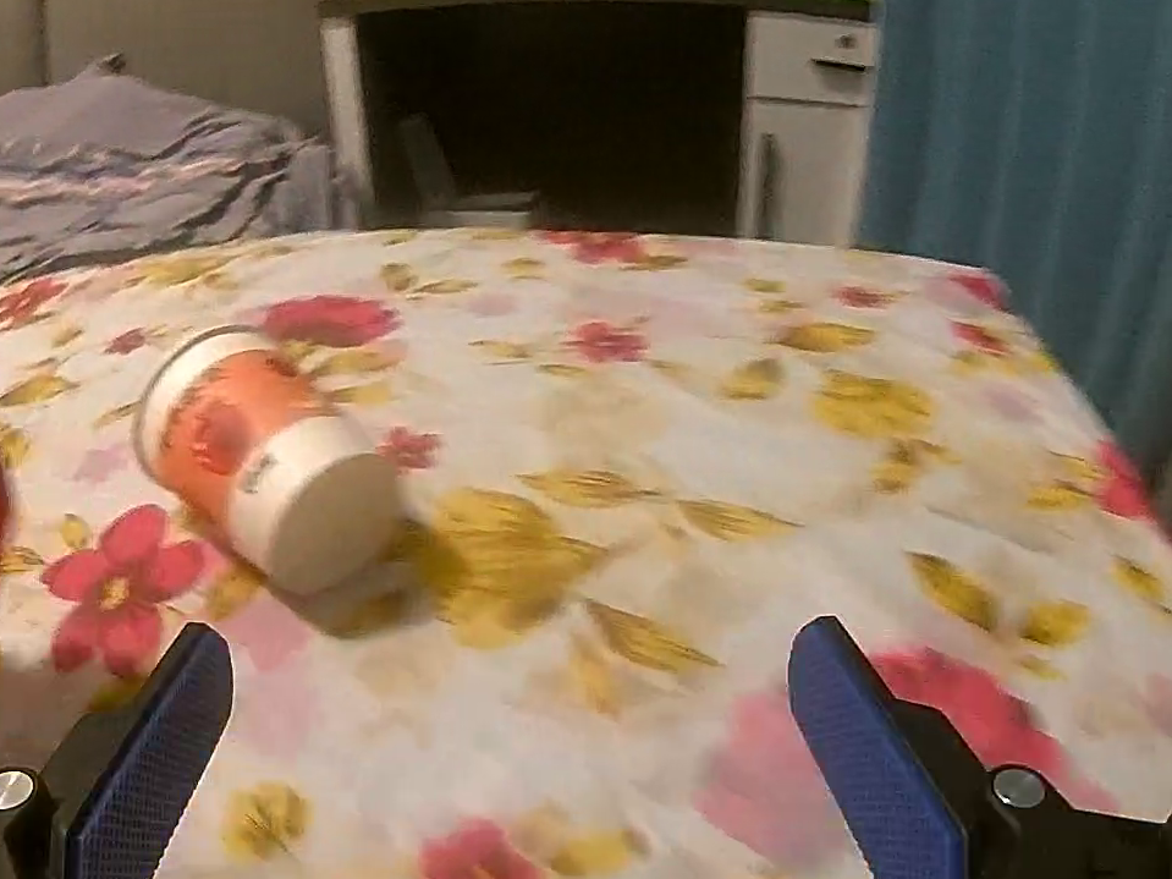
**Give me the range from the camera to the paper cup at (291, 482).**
Around 20.9 cm

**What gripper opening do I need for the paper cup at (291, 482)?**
Around 5.2 cm

